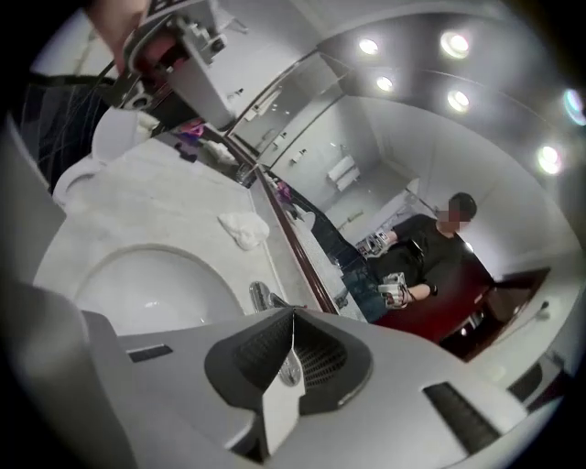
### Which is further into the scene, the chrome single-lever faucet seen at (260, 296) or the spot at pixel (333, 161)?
the spot at pixel (333, 161)

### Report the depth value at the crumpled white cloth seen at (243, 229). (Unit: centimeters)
around 43.6 cm

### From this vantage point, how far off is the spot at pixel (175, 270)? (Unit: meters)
around 0.226 m

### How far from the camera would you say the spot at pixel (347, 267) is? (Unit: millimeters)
around 2300 mm

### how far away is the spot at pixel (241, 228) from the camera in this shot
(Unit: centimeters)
around 43.5 cm

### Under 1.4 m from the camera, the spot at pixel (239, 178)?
yes

